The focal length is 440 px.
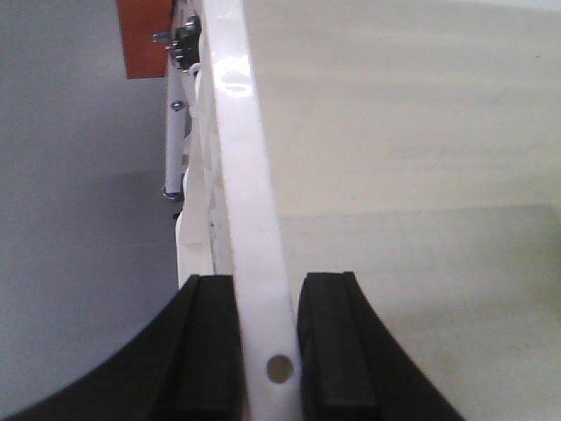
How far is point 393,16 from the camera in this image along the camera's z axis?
238mm

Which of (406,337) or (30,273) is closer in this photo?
(406,337)

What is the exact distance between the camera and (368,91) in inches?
10.73

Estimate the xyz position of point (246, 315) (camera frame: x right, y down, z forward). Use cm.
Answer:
(-0.8, 2.4, 10.4)

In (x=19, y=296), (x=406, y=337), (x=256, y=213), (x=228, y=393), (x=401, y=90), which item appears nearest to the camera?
(x=228, y=393)

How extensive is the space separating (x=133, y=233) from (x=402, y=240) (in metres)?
1.00

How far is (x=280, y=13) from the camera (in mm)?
226

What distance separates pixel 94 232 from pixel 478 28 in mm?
1172

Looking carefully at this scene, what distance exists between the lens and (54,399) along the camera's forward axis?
0.219 feet

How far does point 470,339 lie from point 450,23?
0.838 feet

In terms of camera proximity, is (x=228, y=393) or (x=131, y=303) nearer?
(x=228, y=393)

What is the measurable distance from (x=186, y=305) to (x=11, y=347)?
119.3 cm

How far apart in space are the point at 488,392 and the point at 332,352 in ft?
1.10

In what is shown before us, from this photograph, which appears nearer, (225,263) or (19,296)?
(225,263)

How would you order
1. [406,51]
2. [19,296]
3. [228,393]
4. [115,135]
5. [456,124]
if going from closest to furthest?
[228,393] → [406,51] → [456,124] → [19,296] → [115,135]

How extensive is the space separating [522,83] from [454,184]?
103 mm

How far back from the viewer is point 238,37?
0.515ft

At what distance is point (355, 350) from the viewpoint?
84 mm

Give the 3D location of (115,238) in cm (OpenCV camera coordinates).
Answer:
(-45.9, 7.8, 123.2)

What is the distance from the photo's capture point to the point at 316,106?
0.27 metres

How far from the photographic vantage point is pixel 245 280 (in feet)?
0.36

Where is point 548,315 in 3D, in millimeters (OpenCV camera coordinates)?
(241, 95, 412)

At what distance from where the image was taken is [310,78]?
25.5cm
